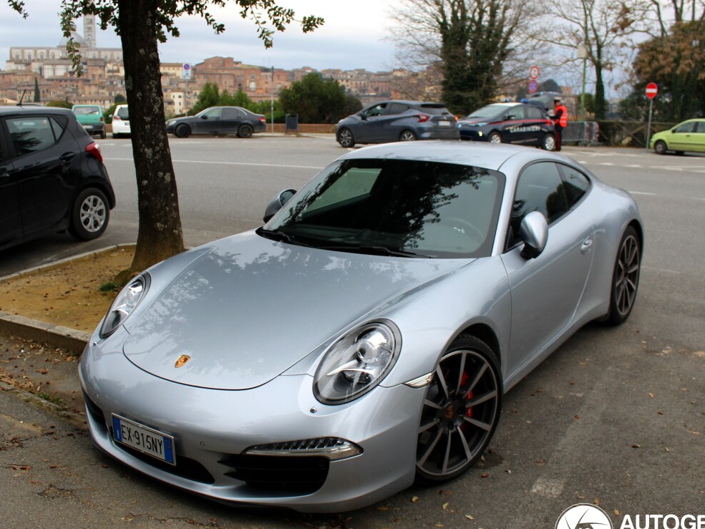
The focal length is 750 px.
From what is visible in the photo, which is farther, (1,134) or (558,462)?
(1,134)

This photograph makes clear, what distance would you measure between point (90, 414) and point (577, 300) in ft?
9.70

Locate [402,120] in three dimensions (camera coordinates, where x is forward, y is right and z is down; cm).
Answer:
(2346, 155, -447)

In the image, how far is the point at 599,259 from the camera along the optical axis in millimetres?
5060

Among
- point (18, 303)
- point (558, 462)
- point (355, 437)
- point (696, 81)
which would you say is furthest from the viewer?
point (696, 81)

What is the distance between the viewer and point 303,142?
91.9 ft

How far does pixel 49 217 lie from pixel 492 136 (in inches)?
710

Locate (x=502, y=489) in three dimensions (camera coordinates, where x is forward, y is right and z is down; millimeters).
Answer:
(3405, 668, 1006)

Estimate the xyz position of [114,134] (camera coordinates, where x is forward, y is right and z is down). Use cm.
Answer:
(3254, -1041, -567)

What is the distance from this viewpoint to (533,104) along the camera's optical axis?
24.9 metres

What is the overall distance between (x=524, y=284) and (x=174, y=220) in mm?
3442

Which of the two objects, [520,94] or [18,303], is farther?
[520,94]

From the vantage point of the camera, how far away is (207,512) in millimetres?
3036

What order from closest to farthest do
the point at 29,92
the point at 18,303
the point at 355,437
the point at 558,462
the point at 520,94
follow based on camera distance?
the point at 355,437 → the point at 558,462 → the point at 18,303 → the point at 29,92 → the point at 520,94

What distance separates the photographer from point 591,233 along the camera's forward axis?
4.97m

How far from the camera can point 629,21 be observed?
133ft

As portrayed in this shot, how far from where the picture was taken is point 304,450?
2.86 m

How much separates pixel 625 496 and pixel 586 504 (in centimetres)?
20

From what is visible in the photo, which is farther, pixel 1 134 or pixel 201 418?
pixel 1 134

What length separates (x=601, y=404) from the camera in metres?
4.34

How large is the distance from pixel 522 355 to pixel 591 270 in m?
1.20

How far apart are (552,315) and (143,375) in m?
2.37

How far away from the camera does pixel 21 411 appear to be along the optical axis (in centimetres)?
403
